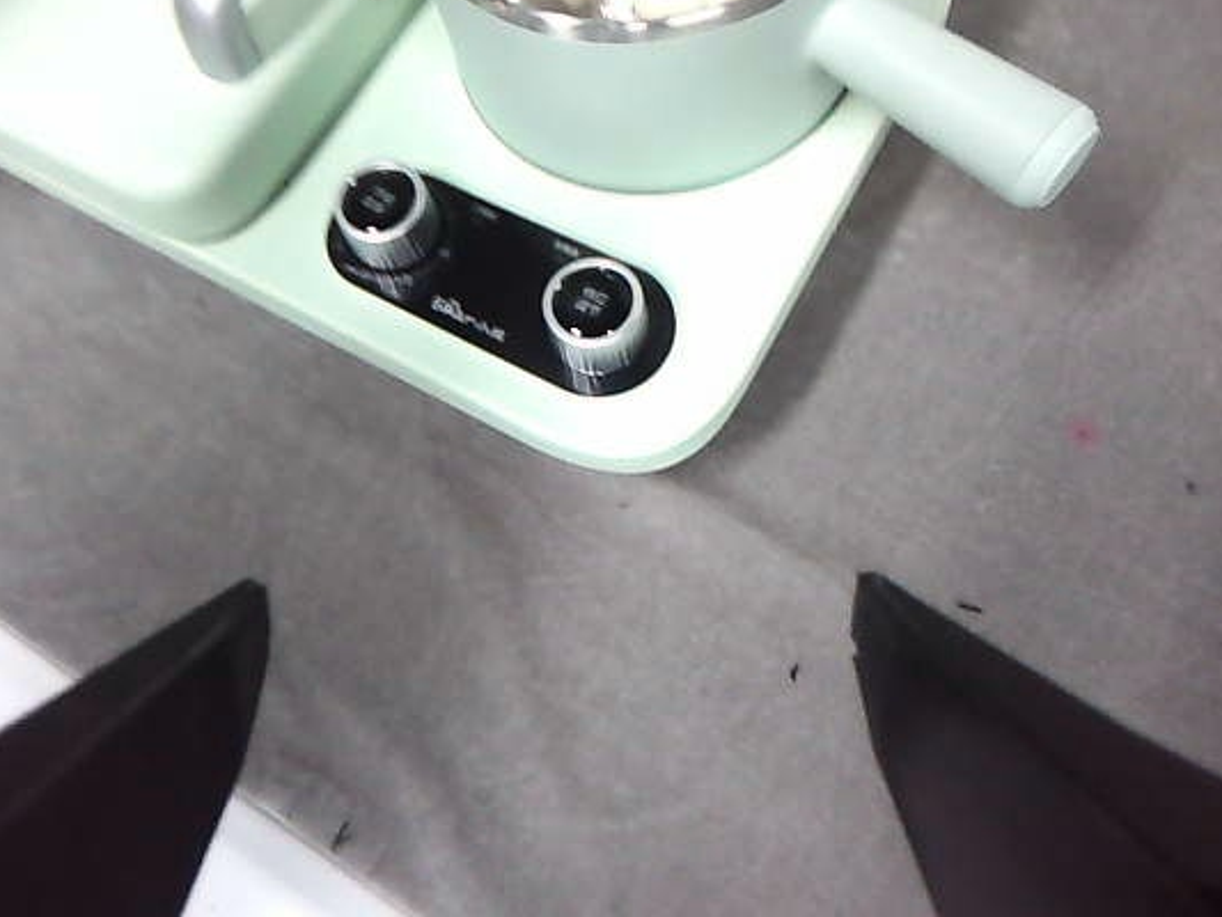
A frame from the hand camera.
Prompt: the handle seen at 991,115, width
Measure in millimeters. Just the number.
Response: 30

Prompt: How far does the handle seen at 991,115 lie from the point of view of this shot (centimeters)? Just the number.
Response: 28.3

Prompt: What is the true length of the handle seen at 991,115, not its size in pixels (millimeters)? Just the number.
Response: 84

